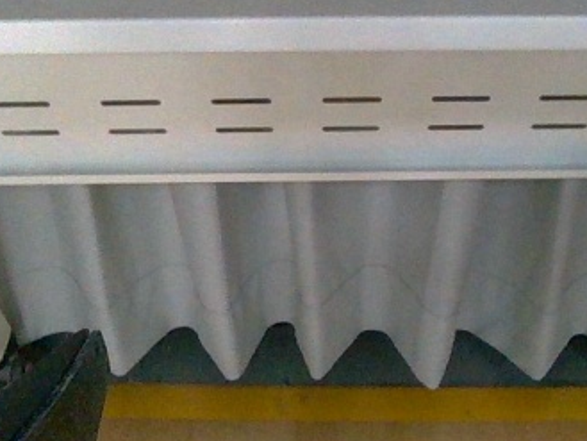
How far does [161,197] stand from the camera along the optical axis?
2.499 feet

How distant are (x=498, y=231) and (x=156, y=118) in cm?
42.6

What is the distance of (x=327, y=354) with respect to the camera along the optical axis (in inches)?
32.63

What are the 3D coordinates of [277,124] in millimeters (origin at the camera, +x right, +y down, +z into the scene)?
(-12, -71, 521)

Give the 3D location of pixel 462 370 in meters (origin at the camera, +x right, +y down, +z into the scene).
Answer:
(0.199, 0.175, 0.838)

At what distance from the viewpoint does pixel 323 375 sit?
0.860 m

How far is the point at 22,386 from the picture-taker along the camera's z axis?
0.087 metres

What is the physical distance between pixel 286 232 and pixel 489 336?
290 millimetres

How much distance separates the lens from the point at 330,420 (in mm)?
789

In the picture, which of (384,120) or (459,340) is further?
(459,340)

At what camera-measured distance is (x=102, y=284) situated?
74.6cm

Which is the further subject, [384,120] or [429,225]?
[429,225]

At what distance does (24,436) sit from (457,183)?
24.86 inches

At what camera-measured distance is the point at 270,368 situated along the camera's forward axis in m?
0.859

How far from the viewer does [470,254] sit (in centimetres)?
73.2

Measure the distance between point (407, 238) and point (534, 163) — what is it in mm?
225

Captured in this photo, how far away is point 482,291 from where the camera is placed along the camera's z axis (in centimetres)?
81.9

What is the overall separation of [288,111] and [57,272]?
37.8 centimetres

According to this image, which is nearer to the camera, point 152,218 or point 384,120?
point 384,120

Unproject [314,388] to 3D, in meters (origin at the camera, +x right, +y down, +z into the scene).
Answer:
(0.025, 0.190, 0.820)

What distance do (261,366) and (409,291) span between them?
205mm
